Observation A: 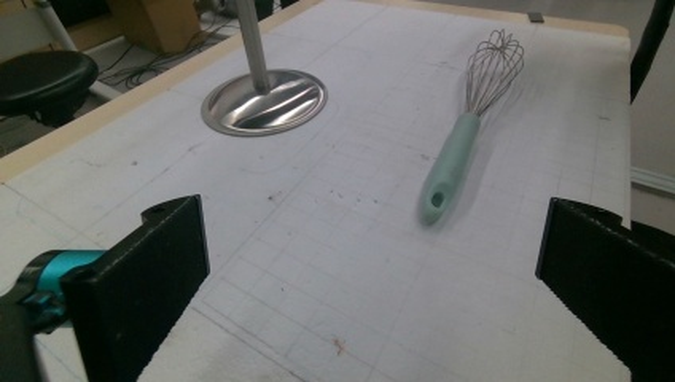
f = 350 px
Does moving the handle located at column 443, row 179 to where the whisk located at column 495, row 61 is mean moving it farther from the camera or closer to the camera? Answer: farther
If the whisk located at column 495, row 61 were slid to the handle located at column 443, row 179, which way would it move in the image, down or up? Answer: down
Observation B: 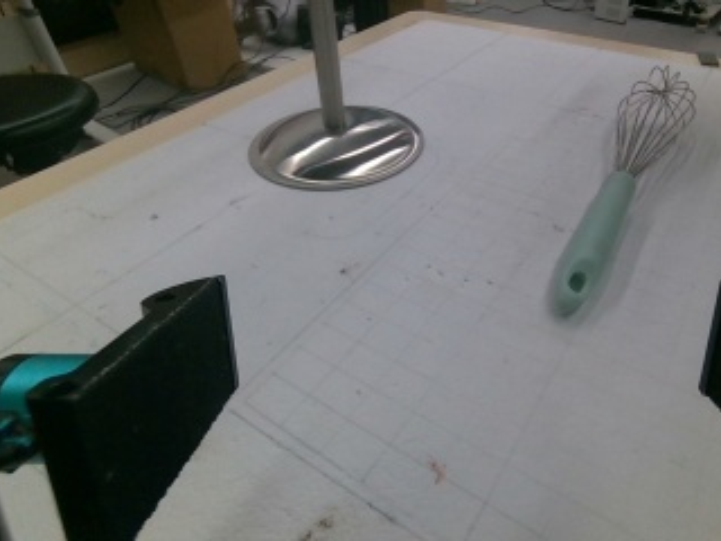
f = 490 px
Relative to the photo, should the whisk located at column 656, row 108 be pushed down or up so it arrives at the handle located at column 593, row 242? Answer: down
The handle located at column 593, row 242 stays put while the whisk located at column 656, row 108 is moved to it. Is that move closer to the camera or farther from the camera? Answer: closer
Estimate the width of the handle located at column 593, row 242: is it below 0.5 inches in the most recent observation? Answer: no
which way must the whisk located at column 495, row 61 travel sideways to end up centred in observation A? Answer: left
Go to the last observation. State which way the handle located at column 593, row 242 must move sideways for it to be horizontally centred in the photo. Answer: left
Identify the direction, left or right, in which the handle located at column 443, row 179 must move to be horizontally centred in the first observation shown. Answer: left
